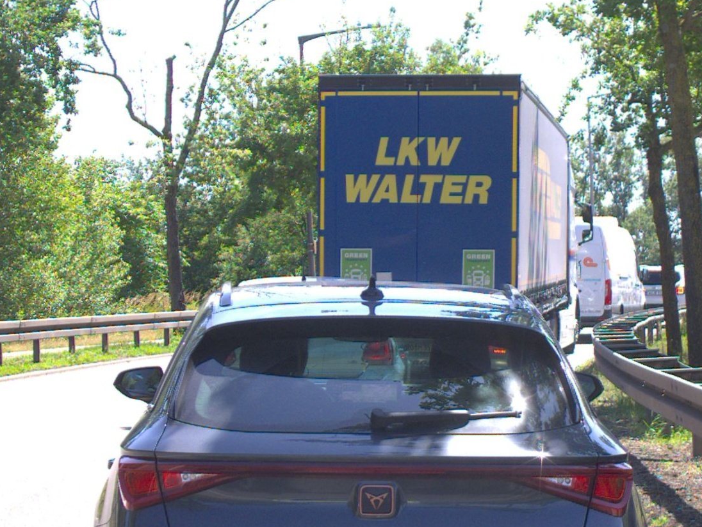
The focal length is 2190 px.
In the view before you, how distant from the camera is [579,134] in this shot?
3759 cm

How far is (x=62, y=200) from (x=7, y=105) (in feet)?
44.7

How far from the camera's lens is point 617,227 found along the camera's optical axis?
160 ft

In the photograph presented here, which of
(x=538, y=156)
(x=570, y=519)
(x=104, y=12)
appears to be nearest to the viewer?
(x=570, y=519)

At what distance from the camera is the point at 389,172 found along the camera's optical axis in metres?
27.7

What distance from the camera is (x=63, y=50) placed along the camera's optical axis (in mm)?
34838

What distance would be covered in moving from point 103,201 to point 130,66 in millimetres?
11154

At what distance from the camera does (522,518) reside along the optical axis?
594cm

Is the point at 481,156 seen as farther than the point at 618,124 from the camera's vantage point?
No

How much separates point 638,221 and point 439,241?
25.6 metres

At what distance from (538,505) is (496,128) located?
21.8 m

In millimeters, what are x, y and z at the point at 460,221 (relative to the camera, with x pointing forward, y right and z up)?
(27621, 1375, 520)

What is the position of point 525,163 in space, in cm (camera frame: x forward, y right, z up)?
(2735, 217, 123)

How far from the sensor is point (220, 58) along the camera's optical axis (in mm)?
45790

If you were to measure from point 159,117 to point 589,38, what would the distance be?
1631cm

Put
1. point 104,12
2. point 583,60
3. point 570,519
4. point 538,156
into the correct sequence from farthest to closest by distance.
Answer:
point 104,12, point 583,60, point 538,156, point 570,519

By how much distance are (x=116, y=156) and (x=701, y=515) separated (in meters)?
45.1

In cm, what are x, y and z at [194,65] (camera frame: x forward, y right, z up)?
(4668, -333, 418)

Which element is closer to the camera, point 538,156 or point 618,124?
point 538,156

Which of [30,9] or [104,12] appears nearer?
[30,9]

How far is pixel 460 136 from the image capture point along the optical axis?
90.6ft

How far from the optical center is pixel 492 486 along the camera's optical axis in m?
5.90

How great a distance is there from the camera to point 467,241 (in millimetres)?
27608
